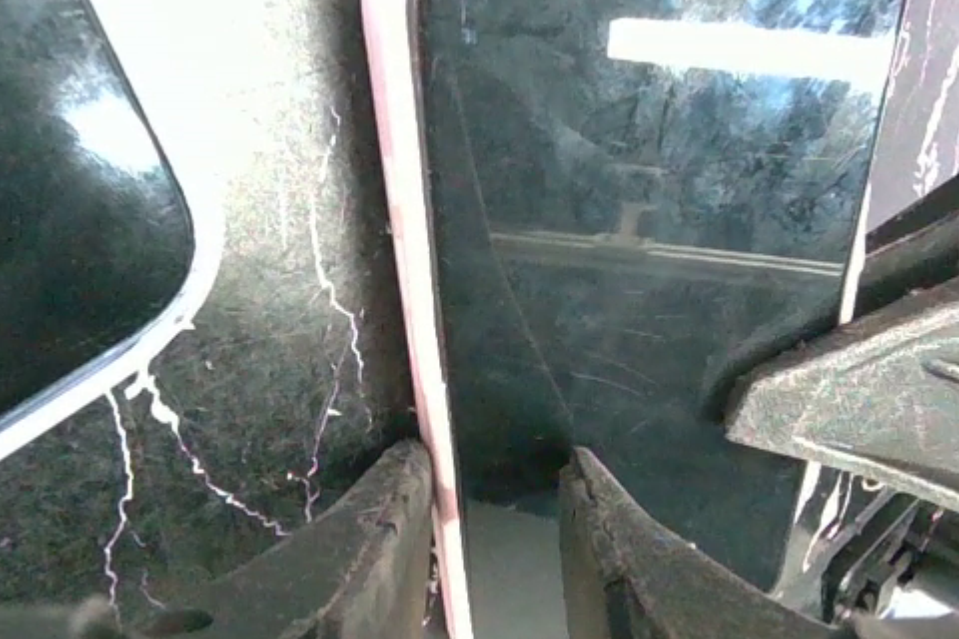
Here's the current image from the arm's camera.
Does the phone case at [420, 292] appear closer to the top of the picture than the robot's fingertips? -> yes
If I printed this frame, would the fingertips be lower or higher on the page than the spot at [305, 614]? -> higher
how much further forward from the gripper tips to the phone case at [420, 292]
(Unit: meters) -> 0.005
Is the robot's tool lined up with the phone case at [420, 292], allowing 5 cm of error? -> yes
